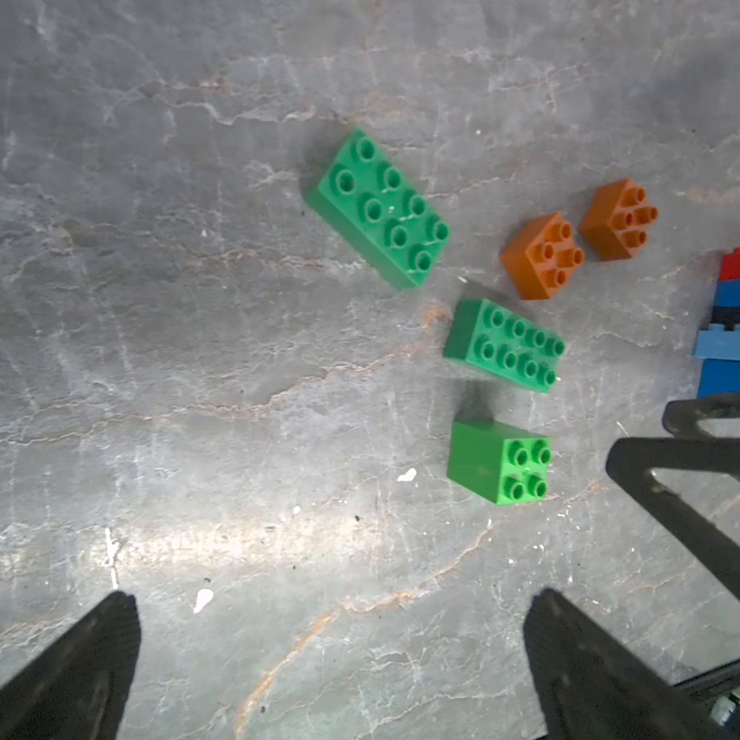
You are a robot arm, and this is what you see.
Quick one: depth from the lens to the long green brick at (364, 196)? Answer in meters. About 0.176 meters from the camera.
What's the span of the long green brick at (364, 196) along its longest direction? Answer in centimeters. Around 6.0 centimeters, longest side.
